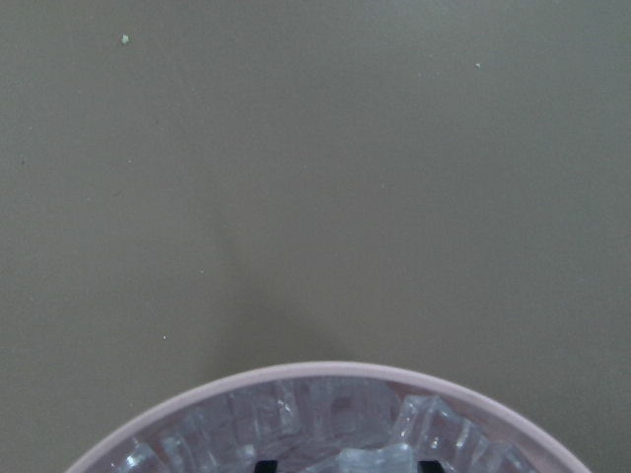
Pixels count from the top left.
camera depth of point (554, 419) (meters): 0.220
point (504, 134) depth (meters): 0.229
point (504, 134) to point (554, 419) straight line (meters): 0.141
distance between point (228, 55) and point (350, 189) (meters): 0.090
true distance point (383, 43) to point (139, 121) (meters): 0.127
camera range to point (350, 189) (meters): 0.225
